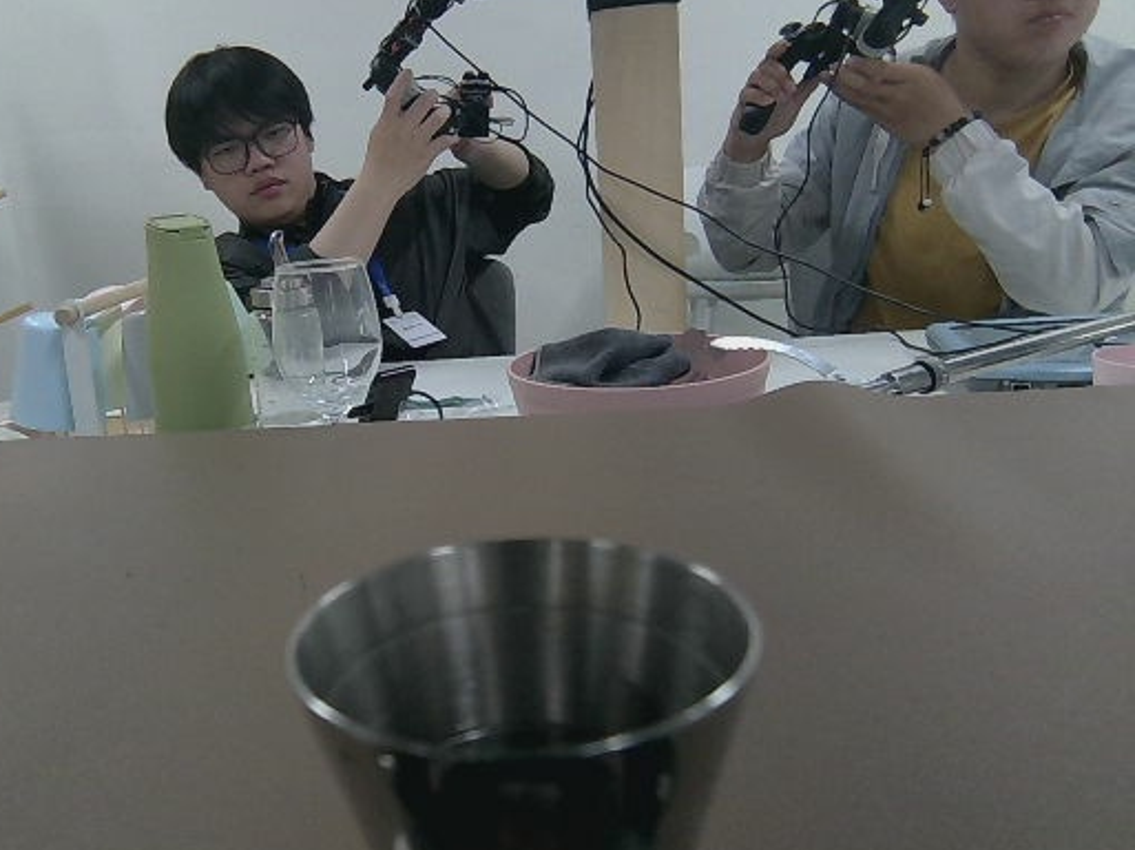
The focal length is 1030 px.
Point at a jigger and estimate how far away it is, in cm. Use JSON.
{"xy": [523, 702], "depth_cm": 12.9}
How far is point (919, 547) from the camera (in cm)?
39.3
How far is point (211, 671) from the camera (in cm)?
34.7
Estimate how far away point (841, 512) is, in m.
0.43
